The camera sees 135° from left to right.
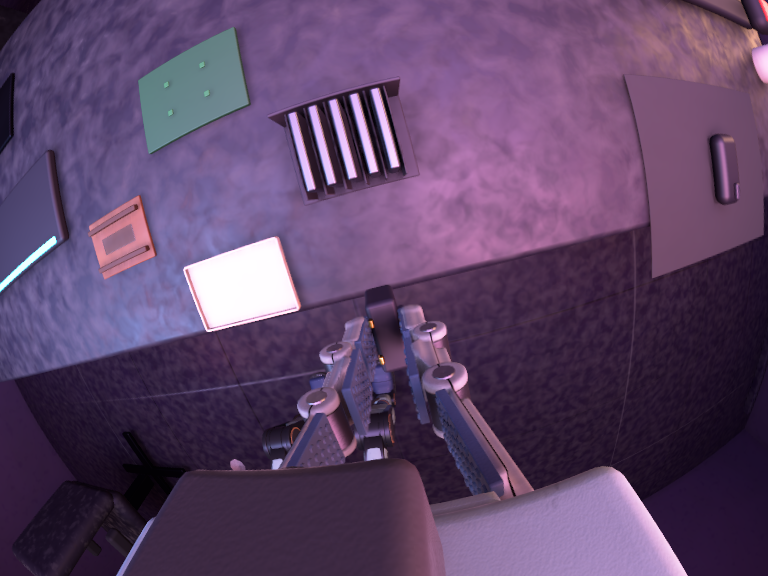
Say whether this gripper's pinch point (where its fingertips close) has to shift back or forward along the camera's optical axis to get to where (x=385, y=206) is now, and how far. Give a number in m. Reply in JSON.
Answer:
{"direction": "forward", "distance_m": 0.190}

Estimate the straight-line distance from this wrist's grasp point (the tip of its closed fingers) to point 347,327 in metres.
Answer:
0.025

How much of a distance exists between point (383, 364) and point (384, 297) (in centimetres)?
4.0

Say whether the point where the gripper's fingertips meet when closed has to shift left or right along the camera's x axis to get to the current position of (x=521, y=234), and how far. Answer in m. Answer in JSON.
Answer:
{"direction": "right", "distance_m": 0.164}

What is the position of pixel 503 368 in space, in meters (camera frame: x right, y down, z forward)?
(0.491, 0.331, 1.254)

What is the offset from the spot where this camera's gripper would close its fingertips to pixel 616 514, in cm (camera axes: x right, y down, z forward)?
(3.0, 0.1, -14.0)

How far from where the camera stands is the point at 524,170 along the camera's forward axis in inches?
13.56

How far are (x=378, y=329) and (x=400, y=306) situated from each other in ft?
0.085

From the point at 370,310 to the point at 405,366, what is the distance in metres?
0.042

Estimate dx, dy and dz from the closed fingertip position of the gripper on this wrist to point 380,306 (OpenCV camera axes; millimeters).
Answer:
(-4, -20, 11)

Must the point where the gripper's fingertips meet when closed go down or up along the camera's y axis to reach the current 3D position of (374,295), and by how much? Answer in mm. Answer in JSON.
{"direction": "up", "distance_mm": 26}

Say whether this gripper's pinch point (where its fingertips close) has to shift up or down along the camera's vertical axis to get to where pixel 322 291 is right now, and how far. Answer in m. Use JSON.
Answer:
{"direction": "up", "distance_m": 0.026}

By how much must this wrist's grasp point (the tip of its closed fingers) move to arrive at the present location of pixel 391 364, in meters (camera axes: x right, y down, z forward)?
(0.003, 0.015, 0.021)

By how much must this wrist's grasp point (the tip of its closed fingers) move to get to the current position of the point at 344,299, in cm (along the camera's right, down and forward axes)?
(-5.0, -1.7, 22.4)

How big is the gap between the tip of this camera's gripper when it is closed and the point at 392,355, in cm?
2.2

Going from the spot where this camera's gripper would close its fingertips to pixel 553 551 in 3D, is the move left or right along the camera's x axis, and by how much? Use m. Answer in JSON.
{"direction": "right", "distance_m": 0.020}

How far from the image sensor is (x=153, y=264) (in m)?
0.379

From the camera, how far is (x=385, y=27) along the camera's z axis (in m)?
0.296

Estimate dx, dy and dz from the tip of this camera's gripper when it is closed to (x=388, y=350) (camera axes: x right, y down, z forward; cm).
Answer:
(0.1, 0.6, 1.8)

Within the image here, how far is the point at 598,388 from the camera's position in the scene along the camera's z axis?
1.297 metres
